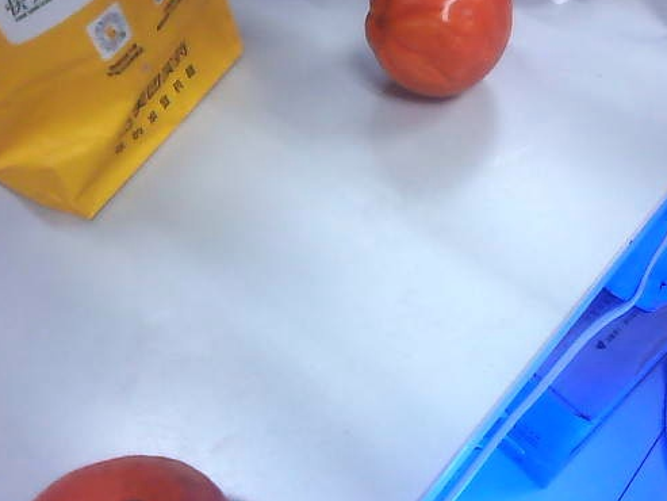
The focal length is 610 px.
Relative to the camera, point 131,373 sits at a depth of 291 millimetres.
The direct distance between point 510,344 and point 233,215 works out to 159 millimetres.
The z-distance from the camera to point 233,215 is 334 millimetres.
For point 589,248 versus point 115,180, the deeper object is point 115,180.
Between point 510,344 and point 558,194, the one that comes first in depth is point 510,344.
The distance between the camera and point 184,71 comes out to 364 millimetres.
The straight-line distance between point 589,248 and point 131,373 is 225 millimetres.
Measured in 3D, the distance from point 115,180 to point 184,71 is 75 millimetres.
